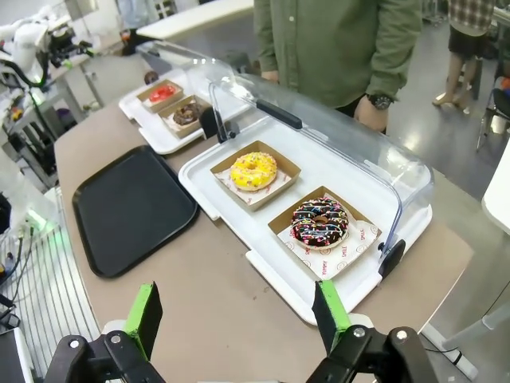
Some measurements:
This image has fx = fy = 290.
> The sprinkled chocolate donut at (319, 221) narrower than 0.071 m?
No.
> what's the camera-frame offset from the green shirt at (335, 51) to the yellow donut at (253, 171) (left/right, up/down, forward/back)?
0.191 m left; 0.288 m down; 0.046 m back.
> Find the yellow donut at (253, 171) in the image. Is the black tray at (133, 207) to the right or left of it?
Left.
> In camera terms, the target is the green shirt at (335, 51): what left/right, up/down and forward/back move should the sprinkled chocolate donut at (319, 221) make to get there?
0.083 m right; 0.377 m up; 0.126 m forward.
